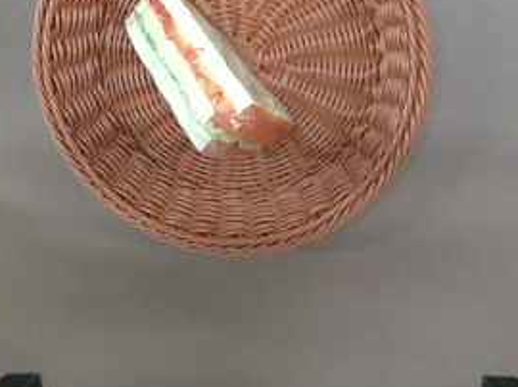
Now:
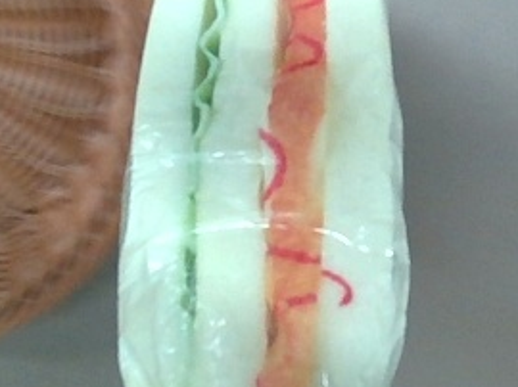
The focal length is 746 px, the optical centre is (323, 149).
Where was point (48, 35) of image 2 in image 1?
[340, 33]
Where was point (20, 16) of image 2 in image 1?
[321, 27]
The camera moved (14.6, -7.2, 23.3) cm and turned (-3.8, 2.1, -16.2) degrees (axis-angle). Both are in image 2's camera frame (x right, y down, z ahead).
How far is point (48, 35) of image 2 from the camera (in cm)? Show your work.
Match in image 1: (340, 33)
Lens distortion: small
Corrected for the turn = (340, 33) rotated by (3.8, -2.1, 16.2) degrees = (352, -12)
Shift in x = 352 - 48 = 304 px
Pixels from centre = 352 - 323 = 29 px
Depth = (focal length · move right - pixels from centre · move ahead) / shift = (746 · 14.6 - 29 · 23.3) / 304 = (10891.6 - 675.7) / 304 = 10215.9 / 304 = 33.6 cm
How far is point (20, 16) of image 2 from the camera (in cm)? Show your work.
Match in image 1: (321, 27)
Lens distortion: small
Corrected for the turn = (321, 27) rotated by (3.8, -2.1, 16.2) degrees = (335, -23)
Shift in x = 335 - 20 = 315 px
Pixels from centre = 335 - 323 = 12 px
Depth = (focal length · move right - pixels from centre · move ahead) / shift = (746 · 14.6 - 12 · 23.3) / 315 = (10891.6 - 279.6) / 315 = 10612 / 315 = 33.7 cm
